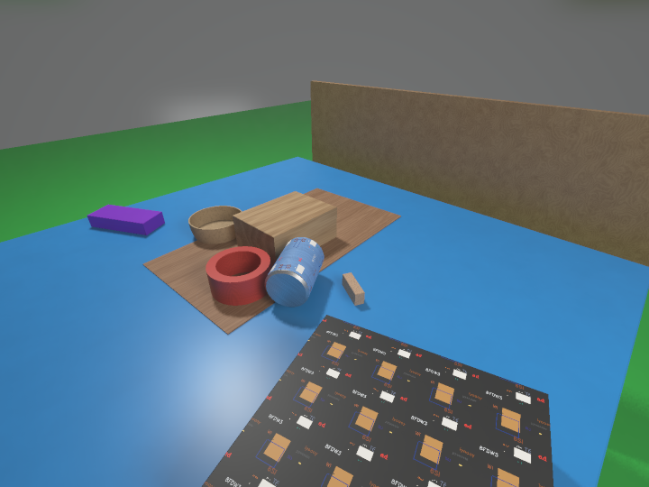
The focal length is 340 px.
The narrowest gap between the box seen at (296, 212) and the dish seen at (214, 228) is 25 mm.
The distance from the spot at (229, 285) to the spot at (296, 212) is 220 mm.
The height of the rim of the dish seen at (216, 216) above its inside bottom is 34 mm.
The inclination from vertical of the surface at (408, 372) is 90°.
